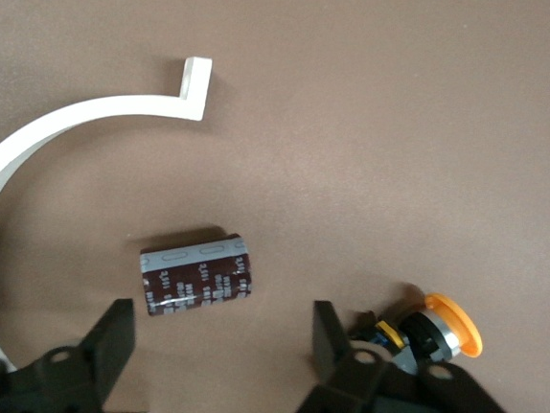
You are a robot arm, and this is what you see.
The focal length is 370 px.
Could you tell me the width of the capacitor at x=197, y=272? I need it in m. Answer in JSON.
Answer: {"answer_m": 0.025}
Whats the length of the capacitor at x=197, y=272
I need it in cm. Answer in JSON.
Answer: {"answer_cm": 4.5}
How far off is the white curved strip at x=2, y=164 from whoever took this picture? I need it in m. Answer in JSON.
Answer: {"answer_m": 0.133}
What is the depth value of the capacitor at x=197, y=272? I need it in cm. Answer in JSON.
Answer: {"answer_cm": 15.5}
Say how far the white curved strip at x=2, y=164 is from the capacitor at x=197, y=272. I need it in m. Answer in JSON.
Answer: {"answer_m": 0.084}
